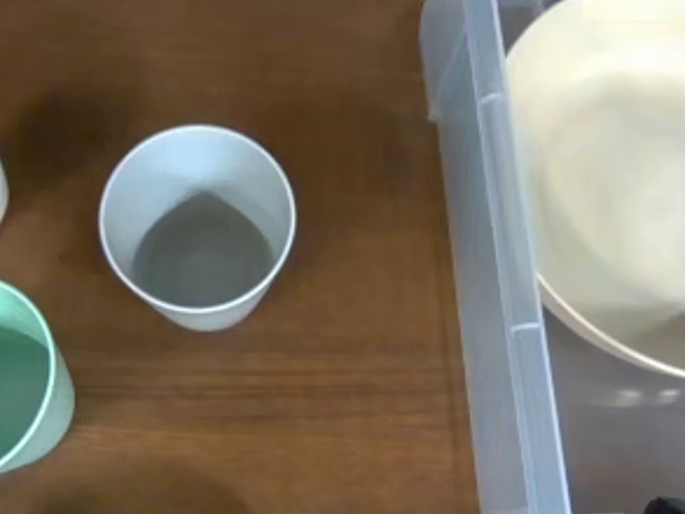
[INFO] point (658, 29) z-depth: 15.6in.
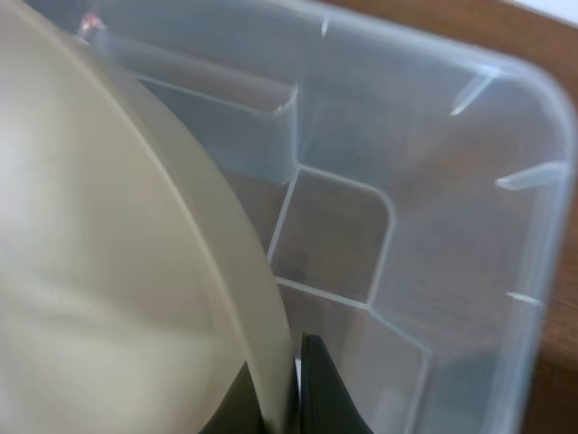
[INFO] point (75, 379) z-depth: 5.6in.
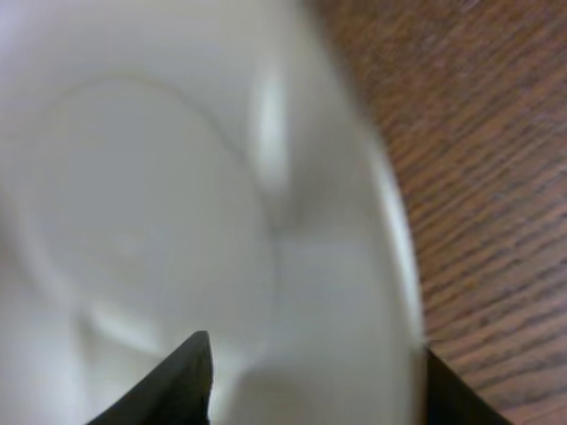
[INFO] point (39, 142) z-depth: 5.3in.
